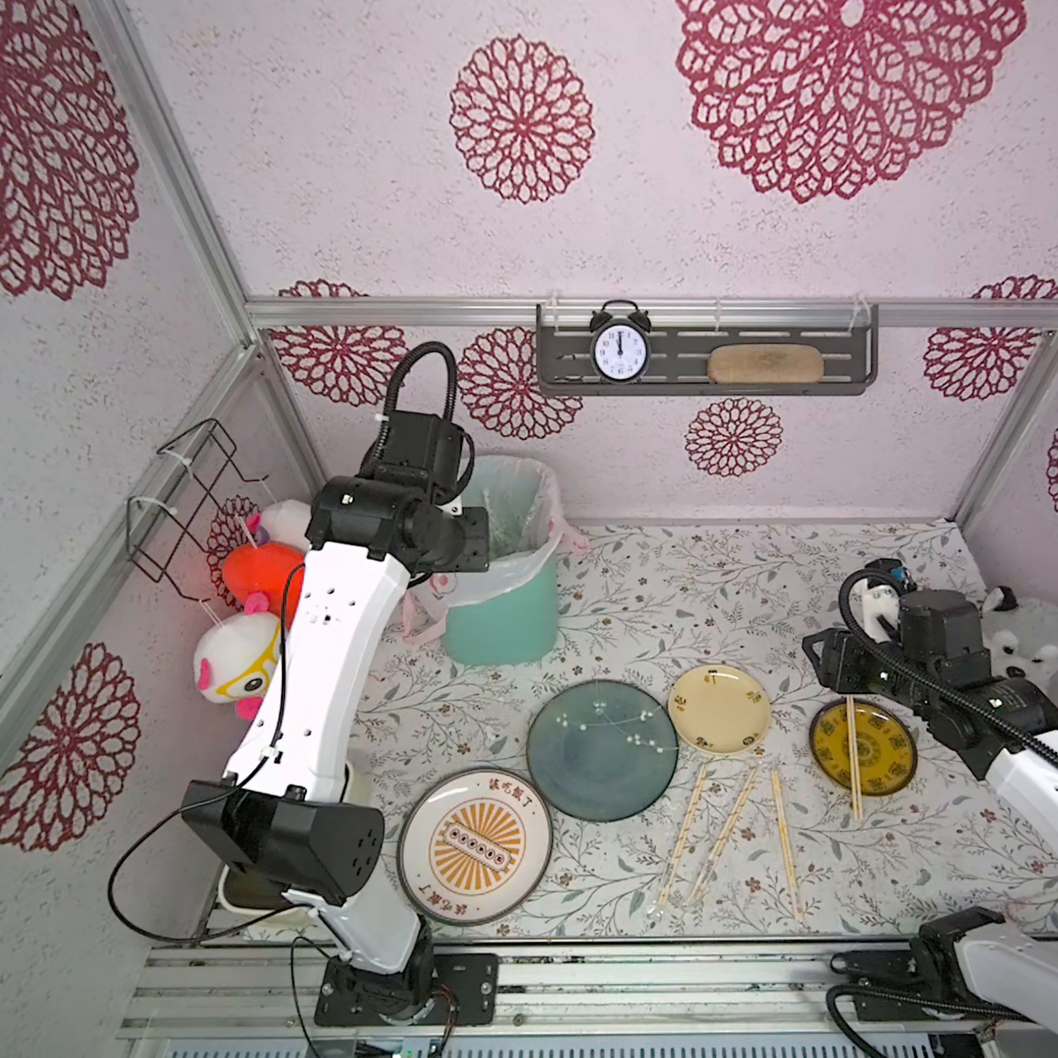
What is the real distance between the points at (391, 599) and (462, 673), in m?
0.553
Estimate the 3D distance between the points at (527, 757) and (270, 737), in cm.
50.9
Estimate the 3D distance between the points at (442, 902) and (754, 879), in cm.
39.2
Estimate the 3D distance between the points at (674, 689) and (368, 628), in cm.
59.4
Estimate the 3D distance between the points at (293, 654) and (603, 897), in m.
0.546
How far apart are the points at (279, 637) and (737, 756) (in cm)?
64.4
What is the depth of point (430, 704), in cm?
100.1
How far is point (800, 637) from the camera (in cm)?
107.8
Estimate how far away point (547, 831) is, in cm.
85.1
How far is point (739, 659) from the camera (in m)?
1.053
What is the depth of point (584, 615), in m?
1.108
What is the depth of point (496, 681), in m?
1.025
